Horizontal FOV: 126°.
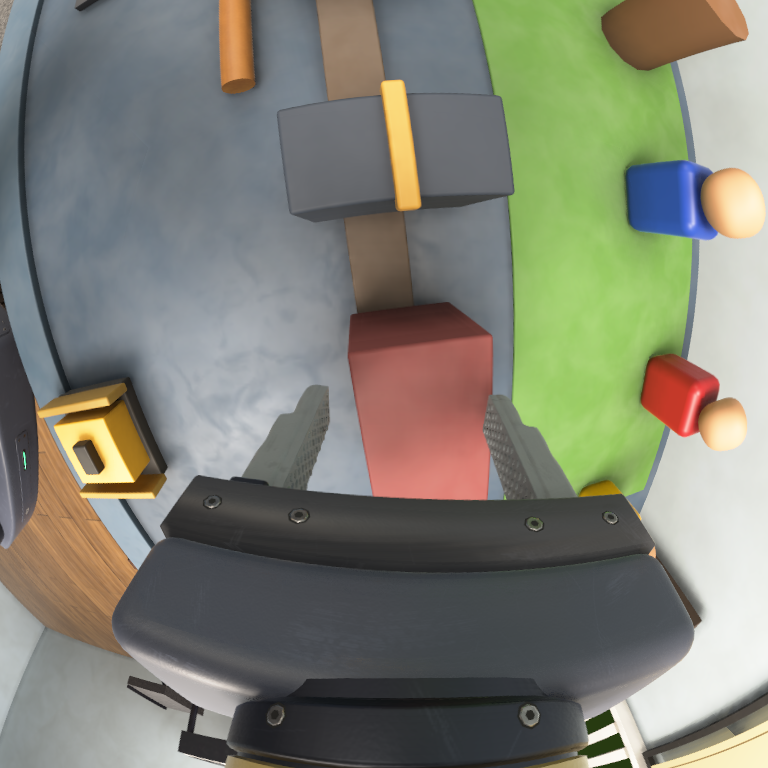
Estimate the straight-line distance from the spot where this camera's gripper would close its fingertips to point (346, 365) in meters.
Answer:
0.11

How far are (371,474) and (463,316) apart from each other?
103 mm

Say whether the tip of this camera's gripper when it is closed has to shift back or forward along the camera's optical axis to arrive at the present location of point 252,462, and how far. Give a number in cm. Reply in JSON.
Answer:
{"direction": "back", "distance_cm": 6.0}

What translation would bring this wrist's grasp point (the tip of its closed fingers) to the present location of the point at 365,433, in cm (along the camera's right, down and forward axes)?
(-2.1, 1.3, 1.3)

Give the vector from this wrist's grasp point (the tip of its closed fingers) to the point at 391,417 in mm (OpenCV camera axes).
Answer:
(-8, 5, 10)

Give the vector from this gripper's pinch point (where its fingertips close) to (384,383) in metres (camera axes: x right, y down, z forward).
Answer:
(-0.011, -0.012, 0.002)

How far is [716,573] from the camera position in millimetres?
523

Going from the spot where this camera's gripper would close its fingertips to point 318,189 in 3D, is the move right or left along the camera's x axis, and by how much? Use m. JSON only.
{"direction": "left", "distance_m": 0.038}

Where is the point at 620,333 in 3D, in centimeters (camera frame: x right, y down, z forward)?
(21.8, -4.6, 26.8)

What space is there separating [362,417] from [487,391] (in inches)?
2.53

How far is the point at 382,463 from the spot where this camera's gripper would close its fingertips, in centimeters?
4.0

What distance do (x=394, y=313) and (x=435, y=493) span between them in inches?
4.49

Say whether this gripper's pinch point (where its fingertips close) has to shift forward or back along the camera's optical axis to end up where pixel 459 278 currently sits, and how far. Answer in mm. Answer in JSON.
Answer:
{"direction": "forward", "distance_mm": 82}

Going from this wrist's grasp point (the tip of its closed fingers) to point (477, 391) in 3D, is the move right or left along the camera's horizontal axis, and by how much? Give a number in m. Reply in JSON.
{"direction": "right", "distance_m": 0.036}

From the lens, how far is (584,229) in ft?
0.75

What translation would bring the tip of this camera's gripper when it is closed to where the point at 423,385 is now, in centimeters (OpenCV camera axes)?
(0.8, -1.1, 0.4)

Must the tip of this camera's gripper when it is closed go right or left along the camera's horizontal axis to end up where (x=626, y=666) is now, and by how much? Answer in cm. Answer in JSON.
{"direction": "right", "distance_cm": 2.8}

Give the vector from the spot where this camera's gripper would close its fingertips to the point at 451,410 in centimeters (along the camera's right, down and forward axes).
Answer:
(2.3, 0.2, 1.1)

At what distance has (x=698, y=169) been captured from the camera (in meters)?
0.14

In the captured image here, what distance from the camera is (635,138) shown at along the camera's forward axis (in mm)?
194
